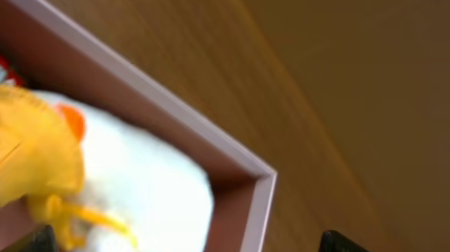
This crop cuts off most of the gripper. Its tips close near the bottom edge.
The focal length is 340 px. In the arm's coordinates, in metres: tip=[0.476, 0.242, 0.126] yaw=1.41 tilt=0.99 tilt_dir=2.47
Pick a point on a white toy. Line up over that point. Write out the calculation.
White toy: pixel (127, 217)
Going straight down, the gripper lands at: (98, 245)
Error right in the picture ~ 0.011 m
Error up in the picture ~ 0.012 m
Picture right, in the arm's axes = (cos(yaw), sin(yaw)) = (cos(1.41), sin(1.41)) = (0.160, 0.987)
Picture up, in the arm's axes = (-sin(yaw), cos(yaw)) = (-0.987, 0.160)
Move = error right * picture right + error up * picture up = 0.011 * (0.160, 0.987) + 0.012 * (-0.987, 0.160) = (-0.010, 0.013) m
Goal = tip + move = (0.476, 0.242) + (-0.010, 0.013) = (0.466, 0.255) m
Distance to move = sqrt((-0.010)**2 + 0.013**2) = 0.016 m
Already lined up (within 0.02 m)? 0.016 < 0.02, so yes
